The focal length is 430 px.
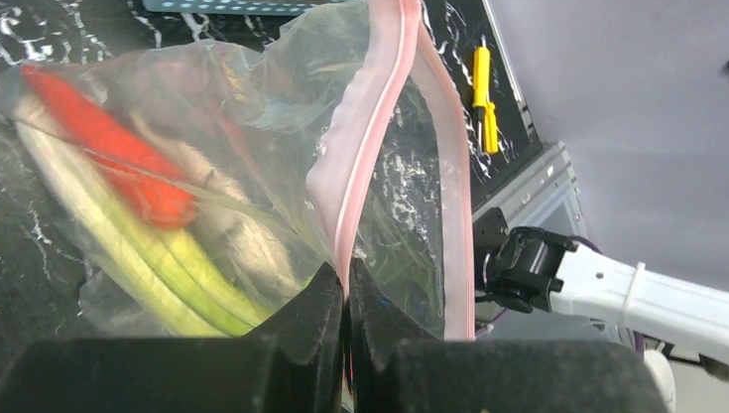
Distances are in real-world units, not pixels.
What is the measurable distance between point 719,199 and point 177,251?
66.7cm

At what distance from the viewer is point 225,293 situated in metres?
0.28

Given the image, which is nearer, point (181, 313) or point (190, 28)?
point (181, 313)

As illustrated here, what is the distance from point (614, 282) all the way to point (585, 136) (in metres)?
0.34

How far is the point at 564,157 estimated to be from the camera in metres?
0.71

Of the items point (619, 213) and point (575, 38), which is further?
point (619, 213)

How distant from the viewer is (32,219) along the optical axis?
1.033ft

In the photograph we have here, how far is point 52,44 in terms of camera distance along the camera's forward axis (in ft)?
1.06

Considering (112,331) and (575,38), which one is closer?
(112,331)

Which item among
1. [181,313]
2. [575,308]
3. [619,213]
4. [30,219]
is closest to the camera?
[181,313]

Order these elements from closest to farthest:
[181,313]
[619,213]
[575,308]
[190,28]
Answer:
[181,313]
[190,28]
[575,308]
[619,213]

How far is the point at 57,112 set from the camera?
0.31 m

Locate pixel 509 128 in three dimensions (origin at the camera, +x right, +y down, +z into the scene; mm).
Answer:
(212, -114, 638)

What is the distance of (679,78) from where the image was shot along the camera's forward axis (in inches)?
21.17

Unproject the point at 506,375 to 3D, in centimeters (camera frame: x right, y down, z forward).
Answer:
(1.1, 1.3, 3.2)

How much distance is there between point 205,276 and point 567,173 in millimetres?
630

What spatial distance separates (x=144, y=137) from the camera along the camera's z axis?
0.969 ft

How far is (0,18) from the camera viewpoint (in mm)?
306

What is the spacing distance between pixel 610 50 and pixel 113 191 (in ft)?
2.00

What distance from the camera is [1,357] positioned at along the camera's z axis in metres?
0.30

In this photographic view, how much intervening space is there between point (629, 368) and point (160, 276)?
0.30 m

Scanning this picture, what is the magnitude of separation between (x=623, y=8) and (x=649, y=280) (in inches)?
13.84

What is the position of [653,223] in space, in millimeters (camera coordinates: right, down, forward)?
(443, 27, 665)
